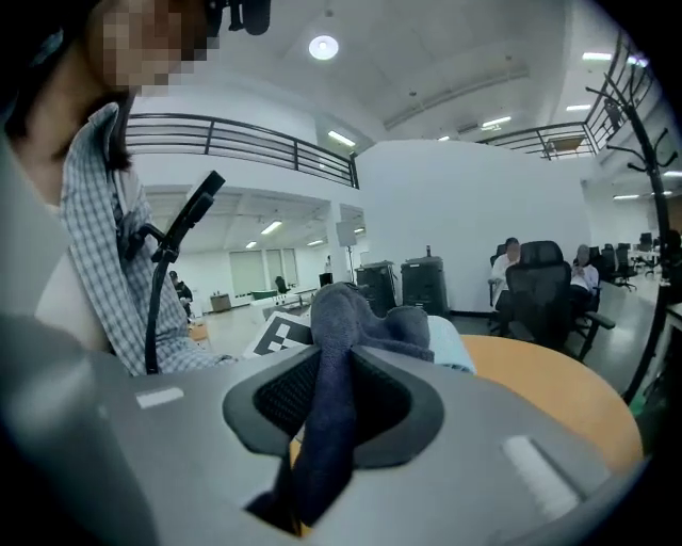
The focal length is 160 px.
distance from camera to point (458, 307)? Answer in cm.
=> 208.4
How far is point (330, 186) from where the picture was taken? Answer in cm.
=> 269.7
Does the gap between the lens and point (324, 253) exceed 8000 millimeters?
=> No
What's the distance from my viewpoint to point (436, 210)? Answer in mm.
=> 2190
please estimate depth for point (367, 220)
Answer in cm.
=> 317.0
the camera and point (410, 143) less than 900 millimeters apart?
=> No
